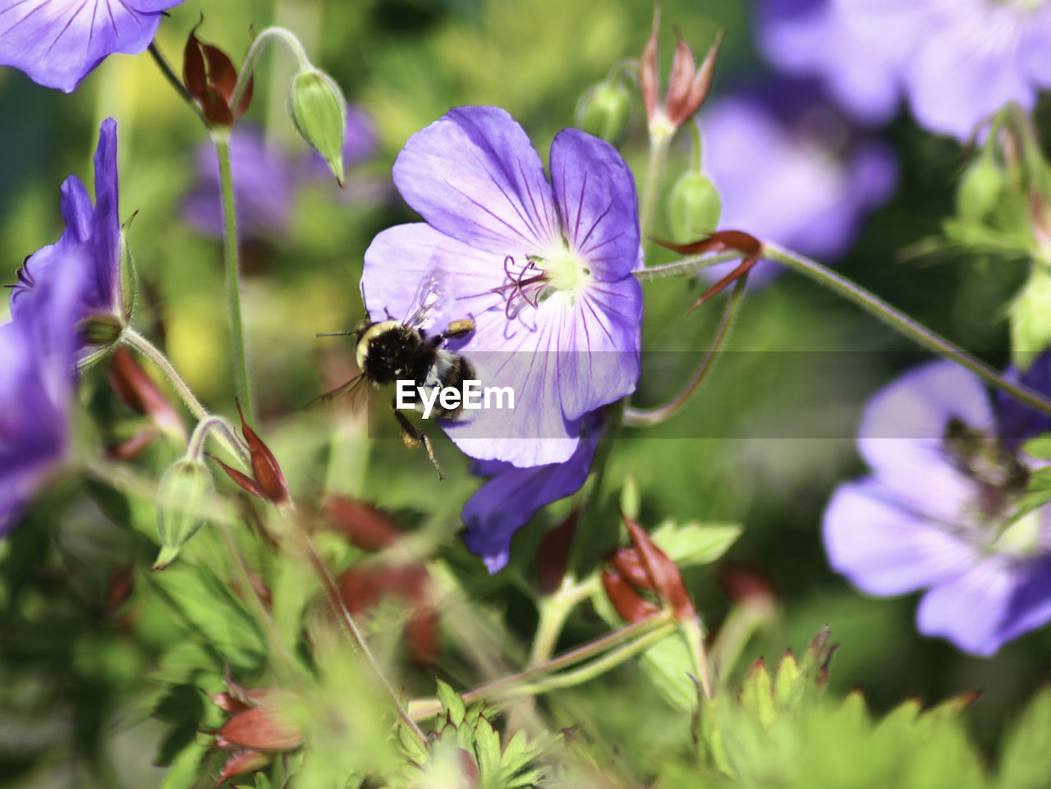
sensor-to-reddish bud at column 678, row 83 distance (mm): 163
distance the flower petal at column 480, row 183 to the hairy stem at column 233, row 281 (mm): 29
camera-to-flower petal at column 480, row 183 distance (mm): 160
